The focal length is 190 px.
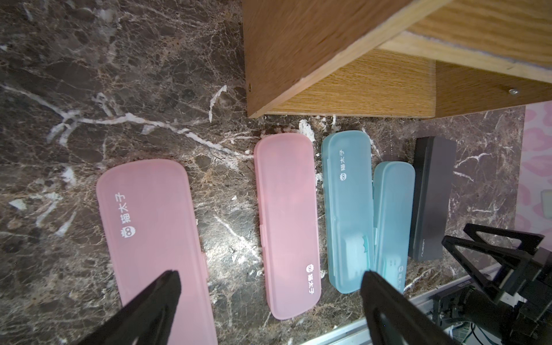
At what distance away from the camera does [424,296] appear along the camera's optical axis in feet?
1.239

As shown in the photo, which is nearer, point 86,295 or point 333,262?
point 86,295

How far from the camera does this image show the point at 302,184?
0.788 feet

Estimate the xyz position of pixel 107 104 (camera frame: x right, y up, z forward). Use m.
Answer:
(-0.150, 0.059, 0.179)

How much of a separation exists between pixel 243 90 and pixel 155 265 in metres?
0.192

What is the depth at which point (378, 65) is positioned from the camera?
26.6 centimetres

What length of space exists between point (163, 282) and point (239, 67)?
0.679ft

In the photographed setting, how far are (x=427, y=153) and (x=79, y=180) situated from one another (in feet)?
1.492

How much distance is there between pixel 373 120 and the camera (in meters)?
0.298

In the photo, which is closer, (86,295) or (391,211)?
(86,295)

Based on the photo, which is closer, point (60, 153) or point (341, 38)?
point (341, 38)

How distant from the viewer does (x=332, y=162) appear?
0.835ft

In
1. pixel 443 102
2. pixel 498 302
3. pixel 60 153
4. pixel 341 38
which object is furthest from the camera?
pixel 443 102

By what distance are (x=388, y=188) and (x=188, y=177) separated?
0.283 metres

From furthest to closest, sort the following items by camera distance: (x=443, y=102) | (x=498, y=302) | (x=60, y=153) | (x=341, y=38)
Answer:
(x=443, y=102) > (x=498, y=302) > (x=60, y=153) > (x=341, y=38)

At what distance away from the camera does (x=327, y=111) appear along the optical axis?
241 millimetres

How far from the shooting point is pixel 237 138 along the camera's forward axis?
224 mm

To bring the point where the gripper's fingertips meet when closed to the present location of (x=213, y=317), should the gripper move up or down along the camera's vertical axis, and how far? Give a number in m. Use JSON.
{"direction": "down", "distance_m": 0.111}

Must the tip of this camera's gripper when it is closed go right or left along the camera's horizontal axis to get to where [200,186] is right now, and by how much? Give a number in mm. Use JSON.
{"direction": "left", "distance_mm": 77}

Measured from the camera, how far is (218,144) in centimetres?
21.7

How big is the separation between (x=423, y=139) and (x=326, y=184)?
20.1cm

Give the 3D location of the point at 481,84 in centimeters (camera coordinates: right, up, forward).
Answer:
(28.5, 10.9, 25.9)

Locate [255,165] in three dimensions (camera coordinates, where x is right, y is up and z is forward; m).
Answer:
(-0.017, 0.007, 0.228)

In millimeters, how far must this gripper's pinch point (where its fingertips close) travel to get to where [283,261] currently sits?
151

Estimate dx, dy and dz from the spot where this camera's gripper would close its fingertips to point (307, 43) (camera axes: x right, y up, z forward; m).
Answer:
(0.021, 0.116, 0.010)

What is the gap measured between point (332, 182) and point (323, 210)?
0.043m

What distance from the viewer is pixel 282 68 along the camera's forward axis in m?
0.135
